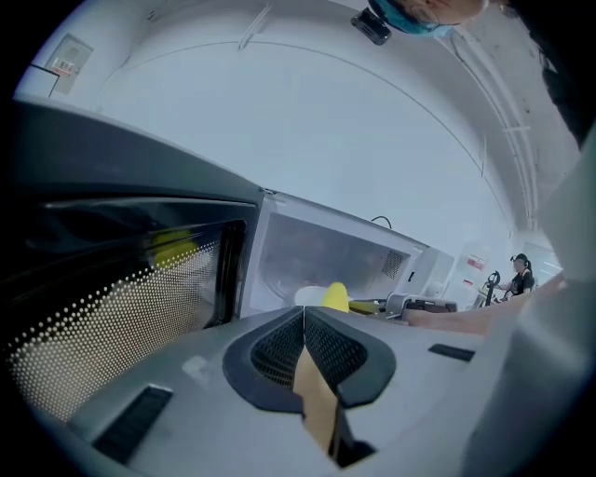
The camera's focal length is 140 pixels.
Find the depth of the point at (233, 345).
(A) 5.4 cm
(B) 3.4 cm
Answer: (A)
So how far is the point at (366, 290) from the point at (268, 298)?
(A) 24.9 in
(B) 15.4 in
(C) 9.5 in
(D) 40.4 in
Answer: (C)
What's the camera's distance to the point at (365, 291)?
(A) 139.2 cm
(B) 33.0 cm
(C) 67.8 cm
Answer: (B)
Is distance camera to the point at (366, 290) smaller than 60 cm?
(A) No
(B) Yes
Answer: (B)
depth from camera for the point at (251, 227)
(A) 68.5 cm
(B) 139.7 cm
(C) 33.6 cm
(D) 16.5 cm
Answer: (D)
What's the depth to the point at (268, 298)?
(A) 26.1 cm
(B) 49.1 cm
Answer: (A)
